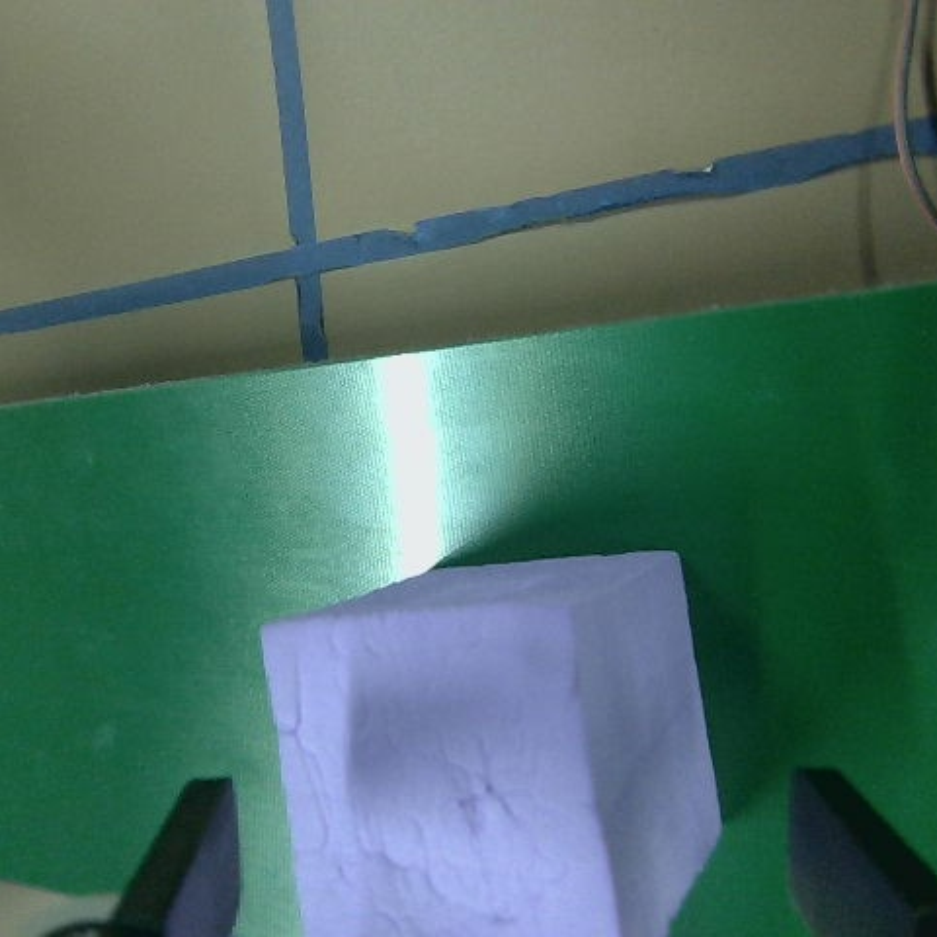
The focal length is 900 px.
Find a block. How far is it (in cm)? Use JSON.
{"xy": [498, 766], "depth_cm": 13.5}
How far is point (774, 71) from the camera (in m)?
0.229
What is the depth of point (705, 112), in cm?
23.7
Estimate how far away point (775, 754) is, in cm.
17.7
